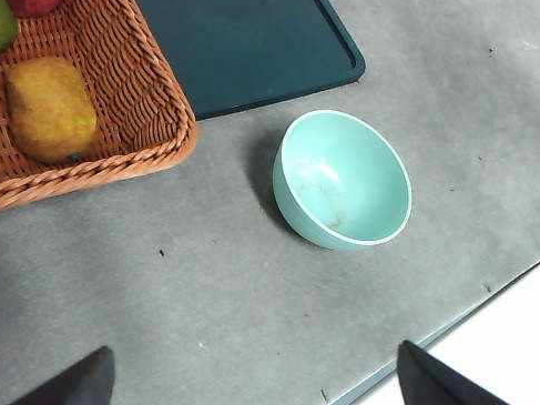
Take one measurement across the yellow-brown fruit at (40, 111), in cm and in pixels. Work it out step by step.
Real size: about 5.2 cm
Opposite edges: (9, 118), (91, 101)
Size in pixels = sqrt((91 - 9)^2 + (118 - 101)^2) = 84 px
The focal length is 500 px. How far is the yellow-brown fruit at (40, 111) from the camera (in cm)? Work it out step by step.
Distance from the camera = focal length * real size / size in pixels = 500 * 5.2 / 84 = 31.0 cm
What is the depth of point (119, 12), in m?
0.36
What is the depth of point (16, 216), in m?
0.34
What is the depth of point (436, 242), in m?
0.49
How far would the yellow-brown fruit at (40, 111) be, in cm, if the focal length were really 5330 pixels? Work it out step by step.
Distance from the camera = focal length * real size / size in pixels = 5330 * 5.2 / 84 = 330.0 cm
